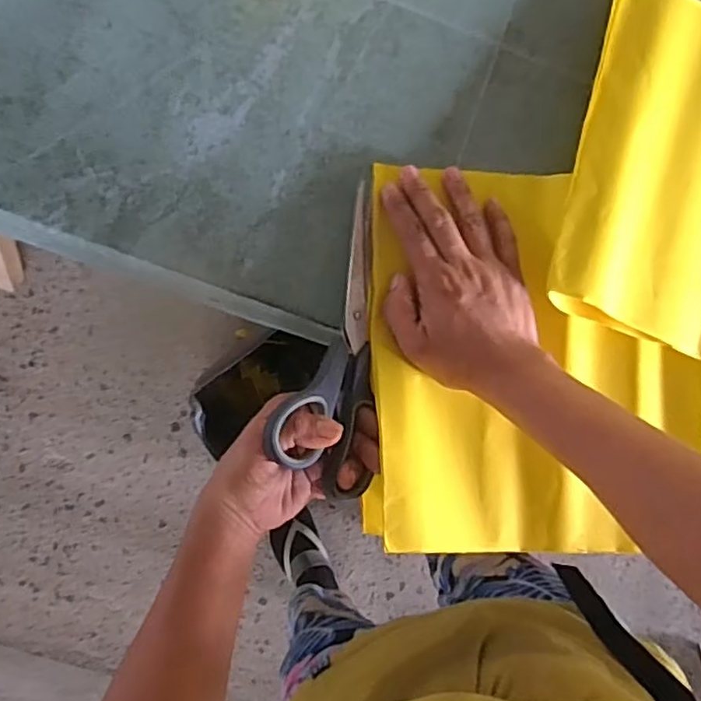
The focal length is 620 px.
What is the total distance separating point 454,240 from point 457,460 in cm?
14.4

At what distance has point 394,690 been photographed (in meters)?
0.43

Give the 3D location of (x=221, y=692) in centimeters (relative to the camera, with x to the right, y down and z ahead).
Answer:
(-8.4, 22.2, 38.8)

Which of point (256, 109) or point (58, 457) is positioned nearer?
point (256, 109)

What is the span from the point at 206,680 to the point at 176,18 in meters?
0.43

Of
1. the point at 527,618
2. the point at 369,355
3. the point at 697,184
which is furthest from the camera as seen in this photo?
the point at 527,618

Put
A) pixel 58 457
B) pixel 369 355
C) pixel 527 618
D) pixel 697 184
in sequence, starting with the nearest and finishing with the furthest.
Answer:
pixel 369 355 < pixel 697 184 < pixel 527 618 < pixel 58 457

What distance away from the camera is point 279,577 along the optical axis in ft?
4.05

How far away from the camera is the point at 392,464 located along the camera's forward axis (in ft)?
1.24

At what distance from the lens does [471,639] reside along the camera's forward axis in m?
0.44

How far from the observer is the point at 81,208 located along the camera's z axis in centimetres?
39.6

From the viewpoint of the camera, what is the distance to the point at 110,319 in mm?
1236

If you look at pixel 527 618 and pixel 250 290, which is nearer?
pixel 250 290

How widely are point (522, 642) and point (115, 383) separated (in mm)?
997

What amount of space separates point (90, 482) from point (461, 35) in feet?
3.54

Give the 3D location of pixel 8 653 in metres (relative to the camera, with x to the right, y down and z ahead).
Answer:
(-0.677, 0.602, 1.187)

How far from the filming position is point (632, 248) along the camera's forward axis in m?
0.42

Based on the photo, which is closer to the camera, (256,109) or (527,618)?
(256,109)

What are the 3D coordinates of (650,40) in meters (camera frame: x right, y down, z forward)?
(0.212, -0.218, 0.447)

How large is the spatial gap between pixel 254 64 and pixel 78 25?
0.384ft

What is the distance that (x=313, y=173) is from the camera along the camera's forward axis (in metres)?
0.42

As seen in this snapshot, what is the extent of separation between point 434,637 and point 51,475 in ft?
3.20

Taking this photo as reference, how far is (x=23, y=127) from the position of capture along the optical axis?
1.304 ft
